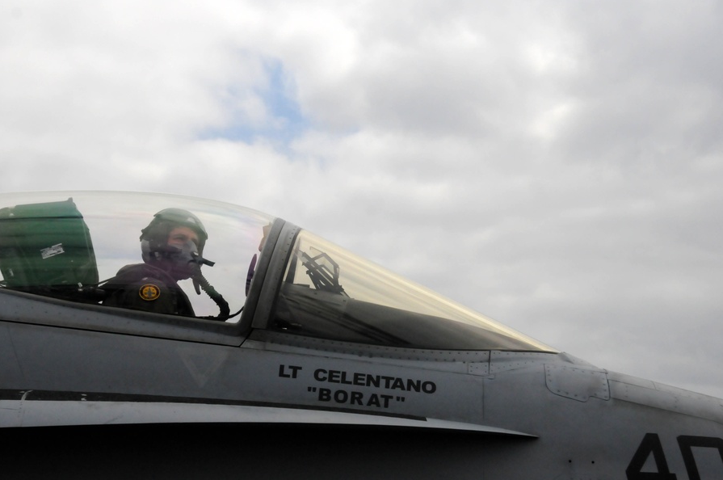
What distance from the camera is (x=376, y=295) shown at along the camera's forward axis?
4949 mm

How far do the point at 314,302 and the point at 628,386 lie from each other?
1935 millimetres

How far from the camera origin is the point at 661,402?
14.5 feet

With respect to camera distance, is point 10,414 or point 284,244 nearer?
point 10,414

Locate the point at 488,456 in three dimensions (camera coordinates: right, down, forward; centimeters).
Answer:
(69, 117, 416)

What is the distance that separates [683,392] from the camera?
4595 mm

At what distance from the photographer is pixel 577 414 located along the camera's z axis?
429 cm

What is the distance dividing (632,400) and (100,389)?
2.97m

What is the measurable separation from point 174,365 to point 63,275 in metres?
1.01

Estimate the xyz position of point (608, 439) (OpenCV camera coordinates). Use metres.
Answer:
(1.36, 1.10, 4.22)

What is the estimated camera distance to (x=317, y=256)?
5088 mm

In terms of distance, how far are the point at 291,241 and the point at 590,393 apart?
2091mm

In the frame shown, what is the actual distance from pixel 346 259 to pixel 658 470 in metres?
2.32

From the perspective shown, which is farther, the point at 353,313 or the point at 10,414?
the point at 353,313

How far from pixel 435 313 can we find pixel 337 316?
0.68 meters

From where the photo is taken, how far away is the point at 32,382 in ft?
13.7

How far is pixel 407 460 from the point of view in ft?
13.6

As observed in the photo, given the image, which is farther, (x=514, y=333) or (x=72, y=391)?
(x=514, y=333)

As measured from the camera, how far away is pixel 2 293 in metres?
4.53

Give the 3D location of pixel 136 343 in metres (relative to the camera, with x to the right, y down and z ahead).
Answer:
(-1.27, 0.59, 4.36)

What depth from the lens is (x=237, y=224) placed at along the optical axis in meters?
5.22
